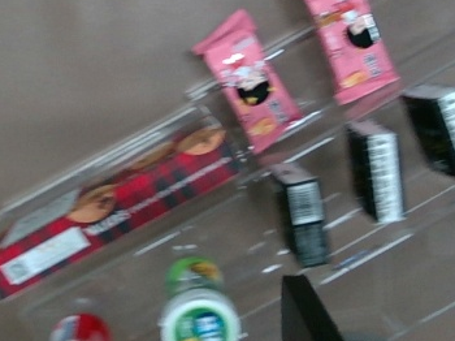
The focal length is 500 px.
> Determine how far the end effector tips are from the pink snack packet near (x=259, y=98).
32.5 cm
